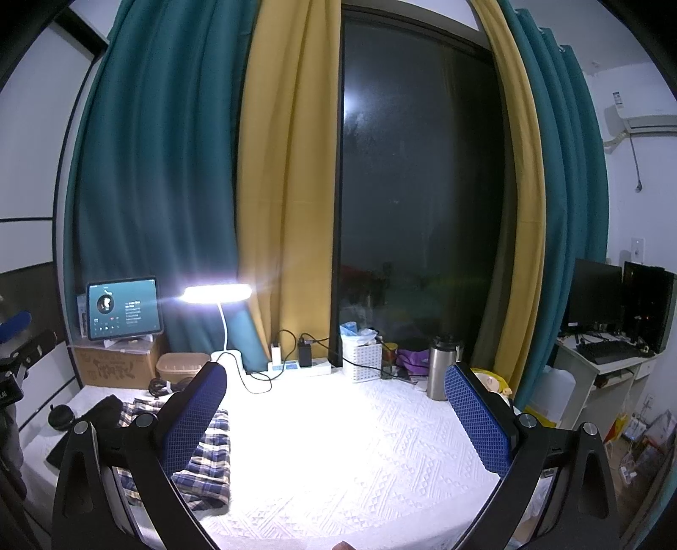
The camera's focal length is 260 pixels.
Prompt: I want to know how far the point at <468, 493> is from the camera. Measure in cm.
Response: Its depth is about 30.6 cm.

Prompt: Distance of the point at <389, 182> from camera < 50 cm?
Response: No.

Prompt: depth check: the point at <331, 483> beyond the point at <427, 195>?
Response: No.

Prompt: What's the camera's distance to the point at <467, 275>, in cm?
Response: About 85.4 cm.

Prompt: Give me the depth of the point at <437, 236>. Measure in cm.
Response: Roughly 81.9 cm from the viewpoint.

